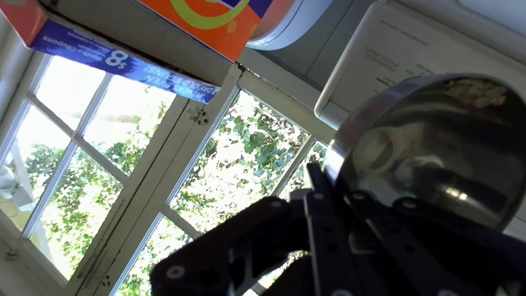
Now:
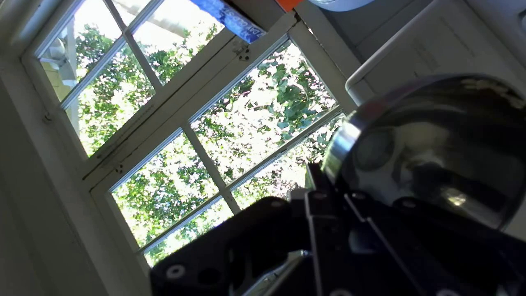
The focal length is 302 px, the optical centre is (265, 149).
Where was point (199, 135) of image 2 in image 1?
[181, 212]
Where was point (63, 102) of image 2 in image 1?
[25, 229]
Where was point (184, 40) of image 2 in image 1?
[137, 126]
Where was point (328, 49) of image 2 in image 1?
[281, 86]
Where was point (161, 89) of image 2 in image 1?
[128, 179]
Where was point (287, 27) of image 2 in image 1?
[235, 79]
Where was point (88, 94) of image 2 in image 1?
[52, 211]
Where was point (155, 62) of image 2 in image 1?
[114, 156]
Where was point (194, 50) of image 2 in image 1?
[150, 132]
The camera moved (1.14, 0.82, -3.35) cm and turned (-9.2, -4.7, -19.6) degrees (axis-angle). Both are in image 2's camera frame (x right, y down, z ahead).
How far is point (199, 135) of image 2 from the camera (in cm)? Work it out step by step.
Same point in image 1: (181, 212)
Lens distortion: small
Without the rotation = (181, 212) rotated by (9.2, 4.7, 19.6) degrees = (200, 136)
Shift in x = 200 − 199 = 1 px, too small to triangulate
Estimated depth ≈ 91.5 cm
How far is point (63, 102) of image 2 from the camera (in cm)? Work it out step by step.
Same point in image 1: (25, 229)
Lens distortion: small
Without the rotation = (25, 229) rotated by (9.2, 4.7, 19.6) degrees = (60, 102)
Shift in x = 60 − 63 = -3 px, too small to triangulate
Estimated depth ≈ 114.9 cm
